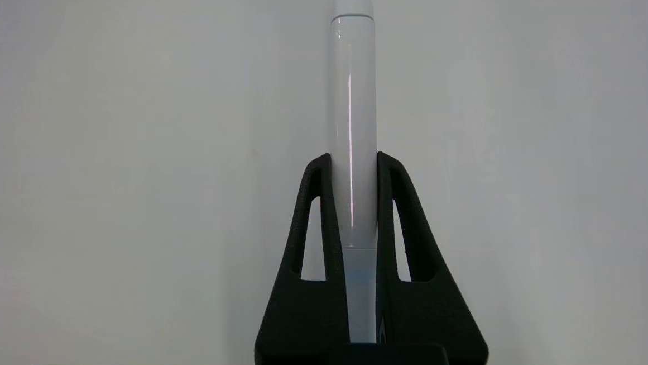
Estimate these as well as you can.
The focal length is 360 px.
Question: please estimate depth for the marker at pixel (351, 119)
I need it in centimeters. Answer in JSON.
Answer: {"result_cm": 13.6}

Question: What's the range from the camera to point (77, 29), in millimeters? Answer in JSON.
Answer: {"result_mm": 249}

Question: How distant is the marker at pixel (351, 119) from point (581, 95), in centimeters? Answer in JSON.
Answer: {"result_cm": 15.2}

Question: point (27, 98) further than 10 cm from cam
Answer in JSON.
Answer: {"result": true}

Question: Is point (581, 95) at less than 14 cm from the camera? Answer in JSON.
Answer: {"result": false}

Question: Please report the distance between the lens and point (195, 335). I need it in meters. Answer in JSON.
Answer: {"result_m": 0.180}

